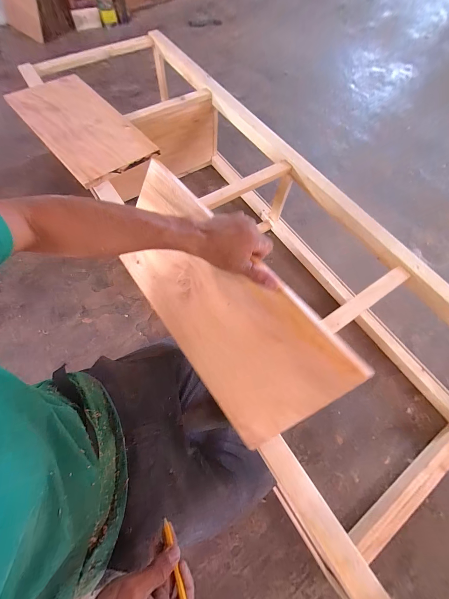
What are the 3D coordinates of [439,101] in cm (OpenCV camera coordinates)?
(119.6, -110.3, 136.4)

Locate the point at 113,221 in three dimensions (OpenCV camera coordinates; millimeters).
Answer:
(-150, -105, 321)

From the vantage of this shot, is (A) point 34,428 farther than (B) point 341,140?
No

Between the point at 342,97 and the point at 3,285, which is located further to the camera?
the point at 342,97

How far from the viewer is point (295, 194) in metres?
0.953

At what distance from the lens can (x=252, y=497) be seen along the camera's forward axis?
0.487m

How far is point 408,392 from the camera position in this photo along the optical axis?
786mm

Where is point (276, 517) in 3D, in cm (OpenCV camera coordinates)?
(13.0, 55.6, 63.5)

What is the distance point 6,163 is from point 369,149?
5.788 ft

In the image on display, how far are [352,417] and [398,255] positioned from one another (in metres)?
0.483

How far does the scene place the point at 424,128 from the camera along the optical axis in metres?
1.257

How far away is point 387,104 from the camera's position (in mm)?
1325

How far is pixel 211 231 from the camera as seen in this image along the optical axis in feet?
1.145

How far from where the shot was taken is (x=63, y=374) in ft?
1.545

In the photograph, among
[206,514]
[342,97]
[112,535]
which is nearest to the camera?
[112,535]

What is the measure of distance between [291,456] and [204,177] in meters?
1.097

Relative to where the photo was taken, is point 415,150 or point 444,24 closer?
point 415,150

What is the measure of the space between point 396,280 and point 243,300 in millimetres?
433

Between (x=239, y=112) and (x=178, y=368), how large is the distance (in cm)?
83.4

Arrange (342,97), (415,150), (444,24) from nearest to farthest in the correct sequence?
(415,150) → (342,97) → (444,24)

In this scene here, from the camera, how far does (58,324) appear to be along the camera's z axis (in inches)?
31.36

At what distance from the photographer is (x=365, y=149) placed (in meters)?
1.182

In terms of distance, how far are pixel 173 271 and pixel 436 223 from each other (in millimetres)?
1195
